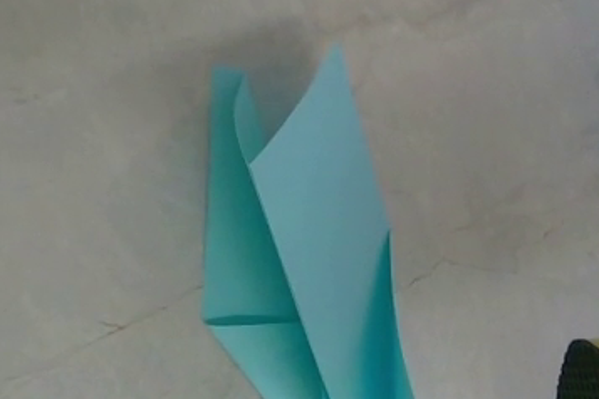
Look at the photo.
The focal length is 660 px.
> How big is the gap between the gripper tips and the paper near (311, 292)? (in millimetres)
135 mm
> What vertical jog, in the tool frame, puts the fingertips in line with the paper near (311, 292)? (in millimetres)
down 77 mm
